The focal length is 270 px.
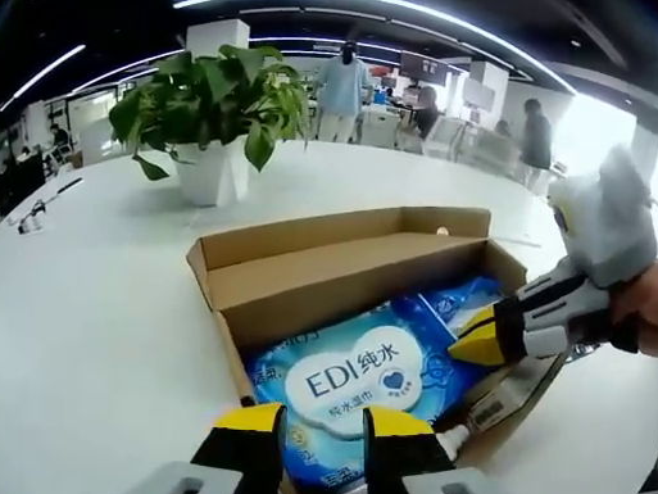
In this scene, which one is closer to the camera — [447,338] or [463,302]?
[447,338]

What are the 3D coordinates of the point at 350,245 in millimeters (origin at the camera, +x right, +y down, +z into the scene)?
(27, -2, 333)

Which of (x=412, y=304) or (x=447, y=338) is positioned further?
(x=412, y=304)

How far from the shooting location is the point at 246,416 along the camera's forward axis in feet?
0.27

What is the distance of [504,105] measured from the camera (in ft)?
13.44

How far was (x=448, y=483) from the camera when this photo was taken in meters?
0.04

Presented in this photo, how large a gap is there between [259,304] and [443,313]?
0.518ft

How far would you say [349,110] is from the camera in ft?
7.78

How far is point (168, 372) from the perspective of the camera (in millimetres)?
199

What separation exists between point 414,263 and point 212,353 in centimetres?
20.6

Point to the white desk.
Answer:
[69,318]

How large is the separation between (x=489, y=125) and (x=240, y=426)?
13.506 feet

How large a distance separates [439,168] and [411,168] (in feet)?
0.47

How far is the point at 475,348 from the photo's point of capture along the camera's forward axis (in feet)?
0.54

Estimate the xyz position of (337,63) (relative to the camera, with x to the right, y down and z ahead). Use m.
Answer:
(0.087, -1.722, 2.100)

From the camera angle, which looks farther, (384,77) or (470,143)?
(384,77)

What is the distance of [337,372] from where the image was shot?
0.601ft

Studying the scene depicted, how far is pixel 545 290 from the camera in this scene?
15.0 centimetres
